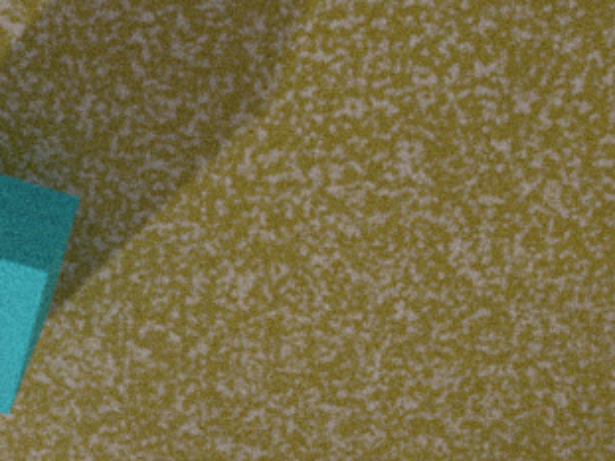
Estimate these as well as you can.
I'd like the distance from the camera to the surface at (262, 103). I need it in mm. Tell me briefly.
Roughly 170 millimetres.

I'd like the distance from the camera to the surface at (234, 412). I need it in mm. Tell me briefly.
Roughly 205 millimetres.

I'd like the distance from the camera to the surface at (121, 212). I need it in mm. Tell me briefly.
Roughly 178 millimetres.

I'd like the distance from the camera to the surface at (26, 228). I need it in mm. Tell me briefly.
Roughly 155 millimetres.

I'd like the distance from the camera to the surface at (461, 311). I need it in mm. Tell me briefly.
Roughly 197 millimetres.

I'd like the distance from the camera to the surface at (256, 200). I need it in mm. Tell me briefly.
Roughly 179 millimetres.

